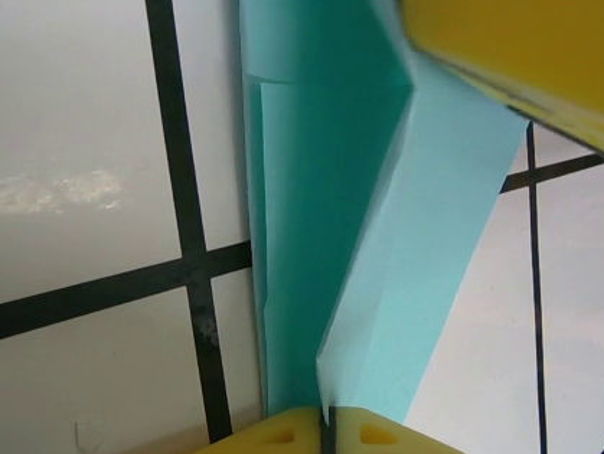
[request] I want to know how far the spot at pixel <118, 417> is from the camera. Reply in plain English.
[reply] The spot at pixel <118, 417> lies at roughly 7.4 centimetres from the camera.
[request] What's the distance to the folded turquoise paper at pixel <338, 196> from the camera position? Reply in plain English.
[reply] The folded turquoise paper at pixel <338, 196> sits 9.5 centimetres from the camera.
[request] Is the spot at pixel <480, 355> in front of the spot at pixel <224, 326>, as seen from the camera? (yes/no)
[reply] No
